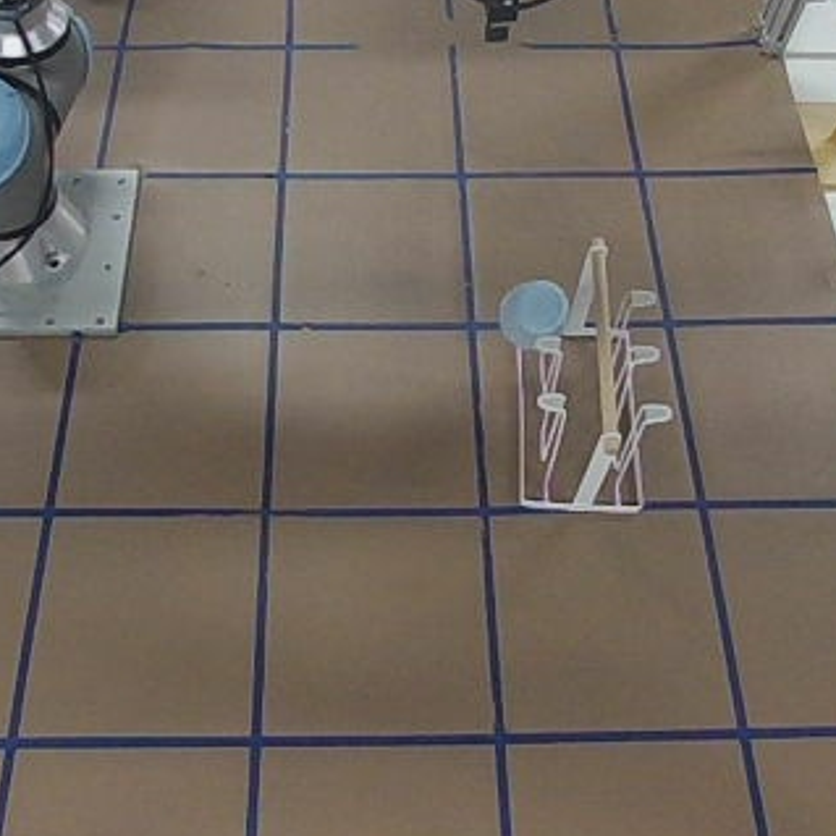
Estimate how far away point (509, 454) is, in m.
1.090
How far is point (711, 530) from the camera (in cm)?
104.8
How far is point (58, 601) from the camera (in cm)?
101.4
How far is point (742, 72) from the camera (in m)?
1.389
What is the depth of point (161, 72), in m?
1.391
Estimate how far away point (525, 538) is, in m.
1.046
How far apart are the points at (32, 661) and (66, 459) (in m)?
0.225
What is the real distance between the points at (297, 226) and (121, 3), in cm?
50.9
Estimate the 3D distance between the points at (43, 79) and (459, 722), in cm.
82.4
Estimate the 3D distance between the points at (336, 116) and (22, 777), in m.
0.905
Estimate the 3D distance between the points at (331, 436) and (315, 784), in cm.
37.0
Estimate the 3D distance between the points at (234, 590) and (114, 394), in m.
0.284
